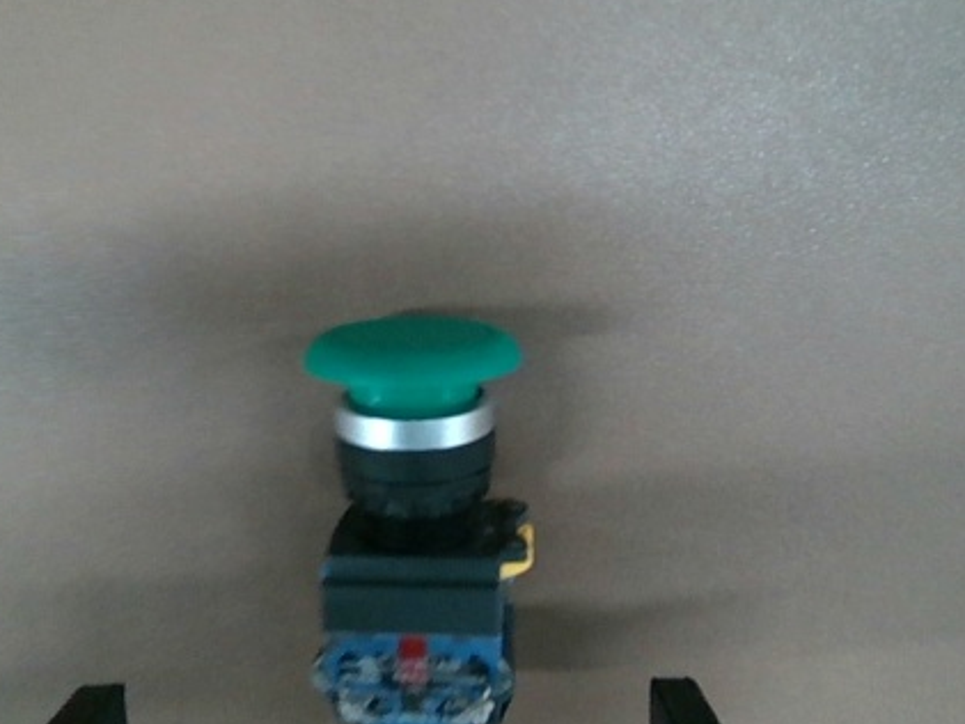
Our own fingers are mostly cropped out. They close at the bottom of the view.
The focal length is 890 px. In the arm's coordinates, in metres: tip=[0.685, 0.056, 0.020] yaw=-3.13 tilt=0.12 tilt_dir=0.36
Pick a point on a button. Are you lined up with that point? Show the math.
Button: at (409, 578)
Spot straight below the gripper: (389, 697)
Error right in the image: about 0.005 m
Error up in the image: about 0.026 m
Image right, in the arm's axes = (cos(yaw), sin(yaw)) = (cos(-3.13), sin(-3.13)) = (-1.000, -0.012)
Image up, in the arm's axes = (-sin(yaw), cos(yaw)) = (0.012, -1.000)
Move = error right * image right + error up * image up = 0.005 * (-1.000, -0.012) + 0.026 * (0.012, -1.000) = (-0.005, -0.026) m
Goal = tip + move = (0.685, 0.056) + (-0.005, -0.026) = (0.680, 0.030) m
Length of the move = sqrt((-0.005)^2 + (-0.026)^2) = 0.026 m
Lined up (within 0.02 m)? 0.026 >= 0.02, so no
